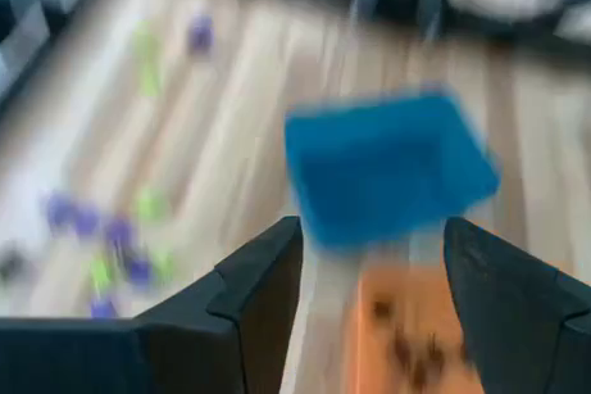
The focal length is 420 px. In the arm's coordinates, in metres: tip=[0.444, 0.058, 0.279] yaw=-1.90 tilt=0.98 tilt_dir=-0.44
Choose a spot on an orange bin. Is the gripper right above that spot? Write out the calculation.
Orange bin: pixel (404, 330)
Spot straight below the gripper: (300, 390)
Offset right in the image ~ 0.091 m
Offset up in the image ~ 0.049 m
Image right, in the arm's axes = (cos(yaw), sin(yaw)) = (cos(-1.90), sin(-1.90)) = (-0.323, -0.946)
Image up, in the arm's axes = (-sin(yaw), cos(yaw)) = (0.946, -0.323)
Move = offset right * image right + offset up * image up = 0.091 * (-0.323, -0.946) + 0.049 * (0.946, -0.323) = (0.017, -0.102) m
New position = tip + move = (0.444, 0.058) + (0.017, -0.102) = (0.461, -0.044) m
Length of the move = sqrt(0.017**2 + (-0.102)**2) = 0.103 m
Lined up (within 0.02 m)? 0.103 >= 0.02, so no
